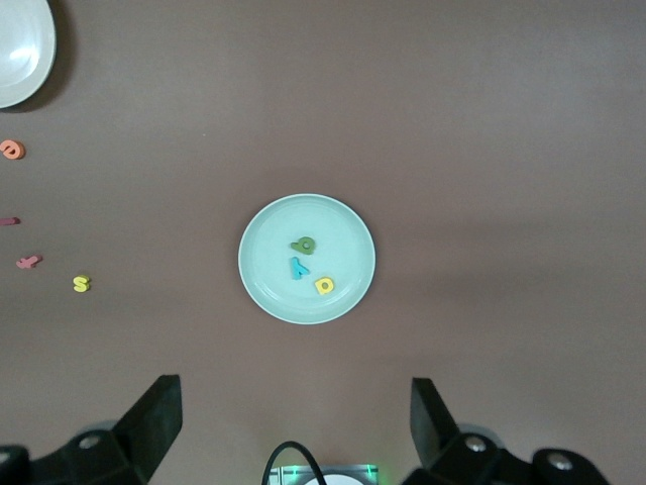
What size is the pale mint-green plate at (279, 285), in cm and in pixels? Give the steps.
Actual span: about 19.9 cm
Opposite edges: (238, 259), (374, 259)
Apparent span = 374 - 238 = 136 px
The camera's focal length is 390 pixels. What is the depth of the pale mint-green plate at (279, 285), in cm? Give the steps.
Distance = focal length * actual span / apparent span = 390 * 19.9 / 136 = 57.1 cm
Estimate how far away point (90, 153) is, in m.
0.548
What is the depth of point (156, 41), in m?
0.513
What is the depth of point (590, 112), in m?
0.545
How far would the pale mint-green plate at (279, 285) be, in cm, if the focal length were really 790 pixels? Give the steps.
Distance = focal length * actual span / apparent span = 790 * 19.9 / 136 = 115.6 cm
